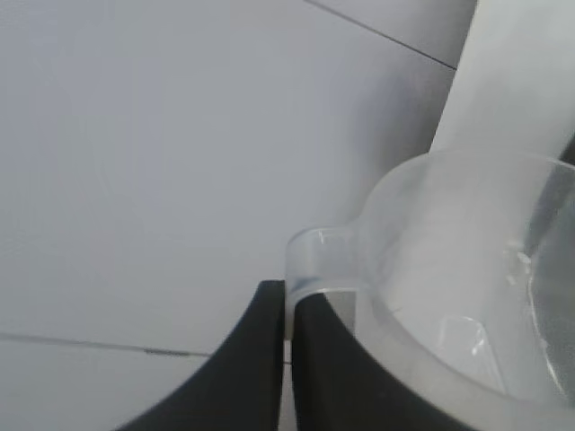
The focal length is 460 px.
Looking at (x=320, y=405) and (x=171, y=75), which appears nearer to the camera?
(x=320, y=405)

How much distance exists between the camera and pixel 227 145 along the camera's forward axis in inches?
17.25

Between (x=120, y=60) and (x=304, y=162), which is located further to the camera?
(x=304, y=162)

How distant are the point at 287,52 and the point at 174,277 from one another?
244 mm

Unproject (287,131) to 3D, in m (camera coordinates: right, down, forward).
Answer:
(-0.006, -0.072, 0.461)

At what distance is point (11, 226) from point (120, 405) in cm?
21.9

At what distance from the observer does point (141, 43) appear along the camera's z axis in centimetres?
38.7

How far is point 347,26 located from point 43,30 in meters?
0.268

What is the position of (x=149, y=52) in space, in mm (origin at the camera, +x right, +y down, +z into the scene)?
(-120, -127, 391)

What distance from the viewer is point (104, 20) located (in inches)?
14.72

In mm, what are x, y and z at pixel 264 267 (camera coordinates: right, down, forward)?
(-31, 68, 495)

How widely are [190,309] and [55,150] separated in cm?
20.0

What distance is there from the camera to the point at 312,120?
47.1 cm

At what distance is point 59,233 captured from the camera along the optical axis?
1.373ft

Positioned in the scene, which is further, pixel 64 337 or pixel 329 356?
pixel 64 337

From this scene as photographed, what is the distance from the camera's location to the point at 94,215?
422mm

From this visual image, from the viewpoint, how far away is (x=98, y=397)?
47.9 cm

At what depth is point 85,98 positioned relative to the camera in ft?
1.284

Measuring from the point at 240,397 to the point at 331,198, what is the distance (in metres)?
0.445

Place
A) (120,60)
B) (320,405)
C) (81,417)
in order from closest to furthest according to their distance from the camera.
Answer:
(320,405)
(120,60)
(81,417)

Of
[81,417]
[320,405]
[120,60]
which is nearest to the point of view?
[320,405]

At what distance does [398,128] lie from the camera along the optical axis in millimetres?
524

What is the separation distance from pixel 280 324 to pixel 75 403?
0.469 m
